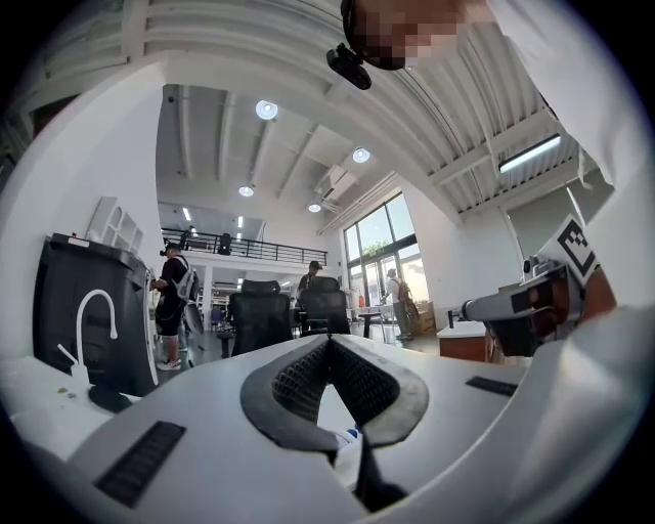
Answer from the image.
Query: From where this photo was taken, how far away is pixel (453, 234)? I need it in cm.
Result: I'd estimate 320.3 cm.
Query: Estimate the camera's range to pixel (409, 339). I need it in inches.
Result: 118.1 in from the camera.
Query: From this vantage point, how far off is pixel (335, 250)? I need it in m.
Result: Somewhere near 6.870 m.
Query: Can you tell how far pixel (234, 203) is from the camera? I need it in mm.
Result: The camera is 5028 mm from pixel (234, 203).
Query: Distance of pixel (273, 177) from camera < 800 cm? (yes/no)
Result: Yes.
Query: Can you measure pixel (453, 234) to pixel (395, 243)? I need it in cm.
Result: That's roughly 190.0 cm.
